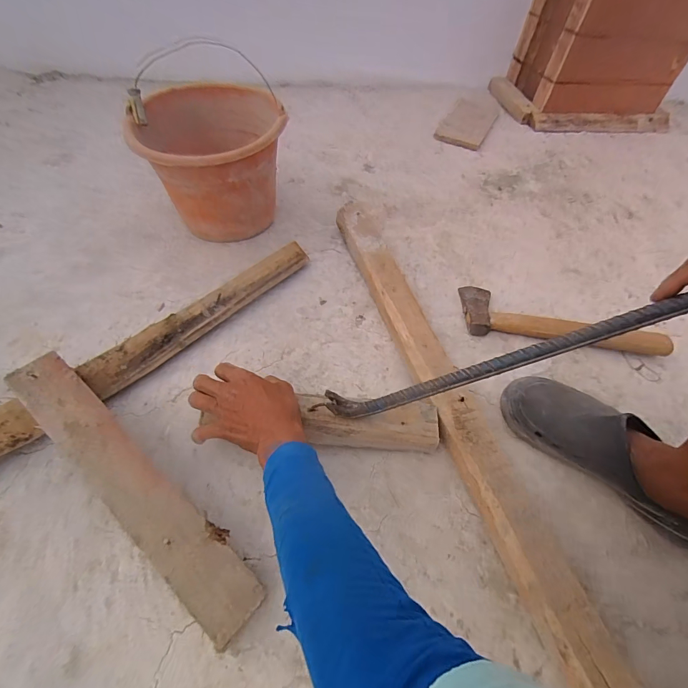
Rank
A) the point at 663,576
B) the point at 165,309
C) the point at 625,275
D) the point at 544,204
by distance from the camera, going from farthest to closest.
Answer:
the point at 544,204 → the point at 625,275 → the point at 165,309 → the point at 663,576

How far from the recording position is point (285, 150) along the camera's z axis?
0.980m

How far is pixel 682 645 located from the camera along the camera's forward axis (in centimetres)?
39.5

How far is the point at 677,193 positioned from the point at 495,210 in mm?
538

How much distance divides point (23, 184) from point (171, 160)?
49.7 cm

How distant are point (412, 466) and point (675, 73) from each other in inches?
57.38

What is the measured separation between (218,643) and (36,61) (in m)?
2.085

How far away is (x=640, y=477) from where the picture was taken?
436 millimetres

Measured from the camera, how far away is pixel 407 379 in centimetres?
57.4

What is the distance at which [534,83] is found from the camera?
1201mm

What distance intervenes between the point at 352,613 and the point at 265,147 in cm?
62.5

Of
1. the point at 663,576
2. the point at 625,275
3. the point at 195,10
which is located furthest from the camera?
the point at 195,10

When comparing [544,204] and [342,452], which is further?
[544,204]

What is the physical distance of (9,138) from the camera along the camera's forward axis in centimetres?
89.1

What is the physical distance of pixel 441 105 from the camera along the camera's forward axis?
114.6 centimetres

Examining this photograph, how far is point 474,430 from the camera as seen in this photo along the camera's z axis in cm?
49.0

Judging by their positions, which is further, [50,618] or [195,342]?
[195,342]

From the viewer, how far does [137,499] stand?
0.392 metres

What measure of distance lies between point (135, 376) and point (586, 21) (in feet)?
4.430

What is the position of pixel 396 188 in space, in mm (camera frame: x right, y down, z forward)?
(126, -373, 898)

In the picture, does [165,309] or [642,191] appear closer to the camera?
[165,309]

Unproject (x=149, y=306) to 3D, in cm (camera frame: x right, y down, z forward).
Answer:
(-32.5, -6.3, 62.7)

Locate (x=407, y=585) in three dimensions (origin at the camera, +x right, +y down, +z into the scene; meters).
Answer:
(0.072, 0.271, 0.421)
